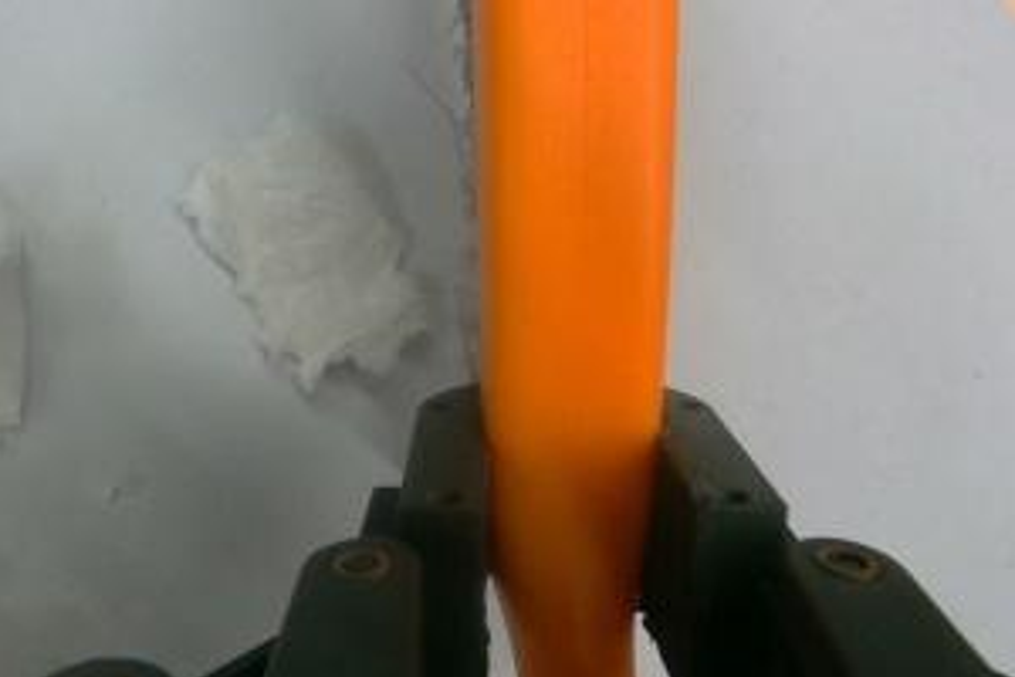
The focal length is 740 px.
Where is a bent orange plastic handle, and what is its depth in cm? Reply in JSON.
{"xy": [576, 59], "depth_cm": 7.8}
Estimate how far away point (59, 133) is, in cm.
14.1
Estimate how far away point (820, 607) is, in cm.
6.5
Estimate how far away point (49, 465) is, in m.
0.143
